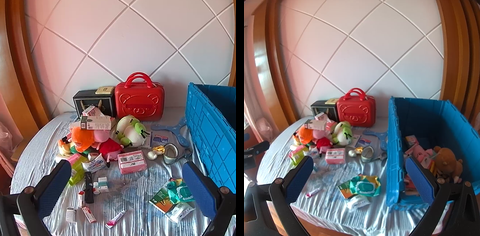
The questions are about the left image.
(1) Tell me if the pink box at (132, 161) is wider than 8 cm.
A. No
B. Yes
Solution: B
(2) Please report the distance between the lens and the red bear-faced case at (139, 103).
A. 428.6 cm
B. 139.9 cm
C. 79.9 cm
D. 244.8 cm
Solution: C
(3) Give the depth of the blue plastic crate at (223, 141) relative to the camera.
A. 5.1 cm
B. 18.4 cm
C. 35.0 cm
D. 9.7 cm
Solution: C
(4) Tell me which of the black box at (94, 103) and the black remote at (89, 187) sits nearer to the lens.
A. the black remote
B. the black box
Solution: A
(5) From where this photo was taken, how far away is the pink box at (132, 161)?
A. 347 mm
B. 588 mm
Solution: B
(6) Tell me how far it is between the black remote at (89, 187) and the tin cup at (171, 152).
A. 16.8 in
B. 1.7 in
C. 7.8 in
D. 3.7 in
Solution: A
